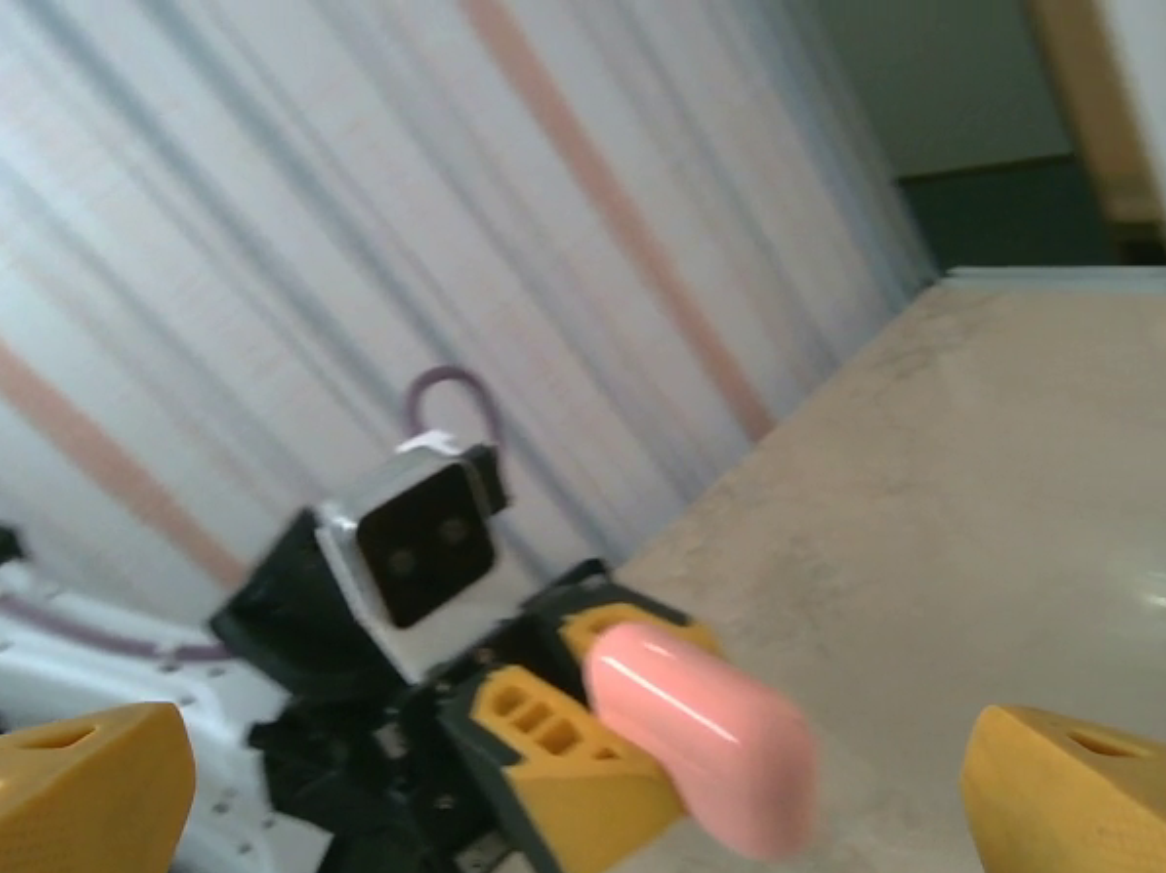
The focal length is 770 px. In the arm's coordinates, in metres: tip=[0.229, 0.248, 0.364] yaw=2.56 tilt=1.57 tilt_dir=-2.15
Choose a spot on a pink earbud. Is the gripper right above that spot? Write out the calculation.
Pink earbud: pixel (737, 750)
Where the gripper would land: below the image
Gap right in the image ≈ -0.001 m
Gap up in the image ≈ 0.046 m
Image right, in the arm's axes = (cos(yaw), sin(yaw)) = (cos(2.56), sin(2.56)) = (-0.836, 0.549)
Image up, in the arm's axes = (-sin(yaw), cos(yaw)) = (-0.549, -0.836)
Move = gap right * image right + gap up * image up = -0.001 * (-0.836, 0.549) + 0.046 * (-0.549, -0.836) = (-0.024, -0.039) m
Goal = tip + move = (0.229, 0.248) + (-0.024, -0.039) = (0.205, 0.209) m
Length of the move = sqrt((-0.024)^2 + (-0.039)^2) = 0.046 m
Lined up (within 0.02 m)? 0.046 >= 0.02, so no
